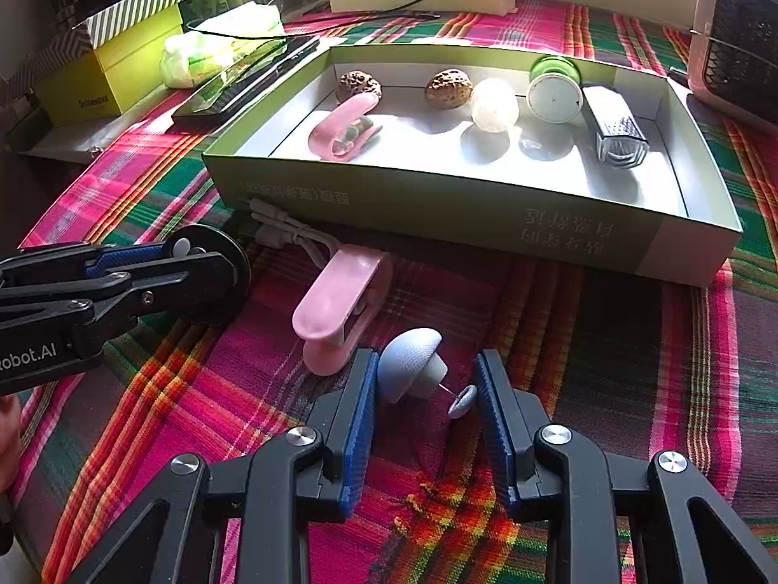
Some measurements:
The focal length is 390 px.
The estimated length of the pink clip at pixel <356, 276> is 47 mm.
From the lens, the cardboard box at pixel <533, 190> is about 131 mm away.
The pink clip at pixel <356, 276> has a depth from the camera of 132 mm.
